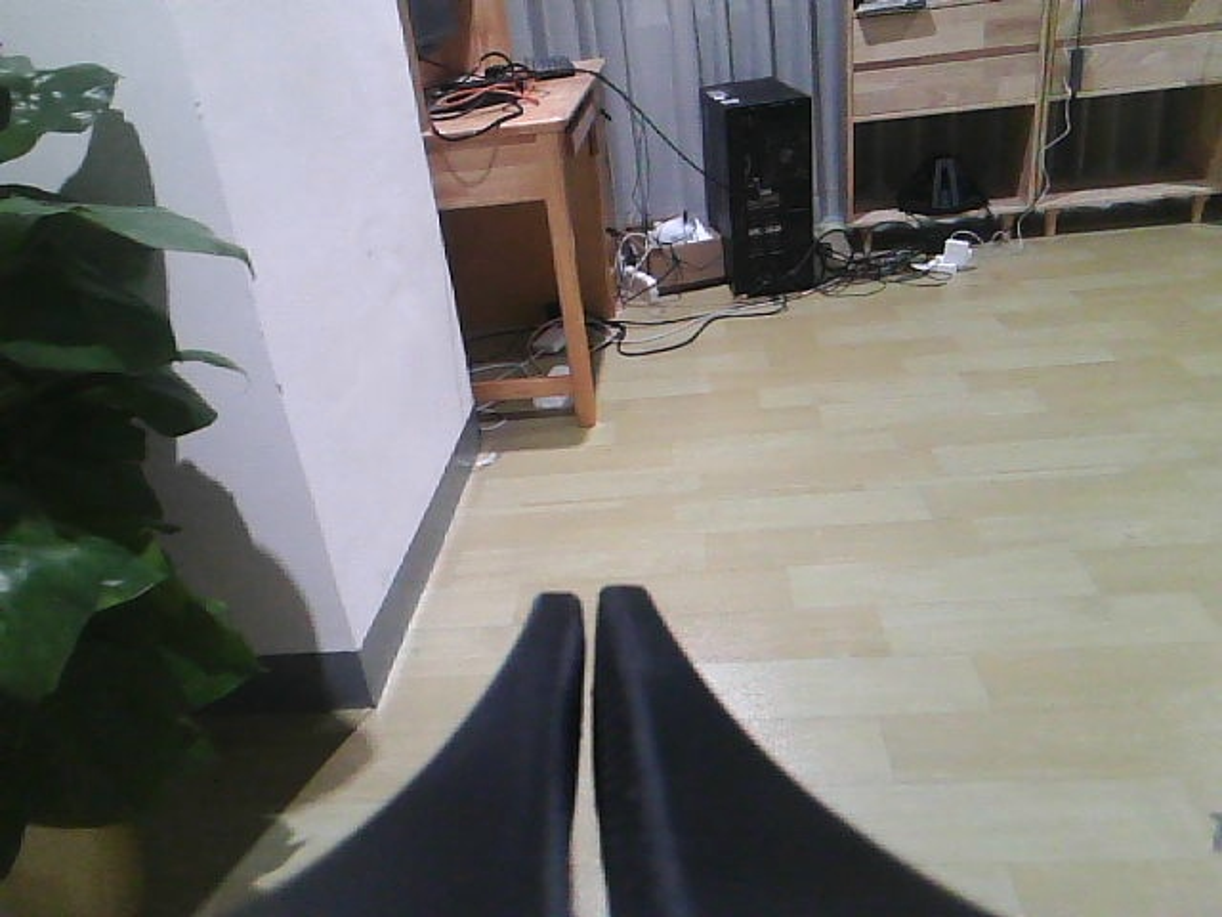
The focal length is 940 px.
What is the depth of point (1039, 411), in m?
2.111
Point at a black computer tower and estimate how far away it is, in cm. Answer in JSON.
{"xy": [762, 182], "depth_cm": 283.9}
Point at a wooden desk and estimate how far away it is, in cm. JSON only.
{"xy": [516, 174], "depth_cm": 207.4}
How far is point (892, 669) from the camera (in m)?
1.425
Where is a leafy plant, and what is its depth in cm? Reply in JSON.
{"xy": [75, 476], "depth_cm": 100.8}
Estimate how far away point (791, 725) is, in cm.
135.3
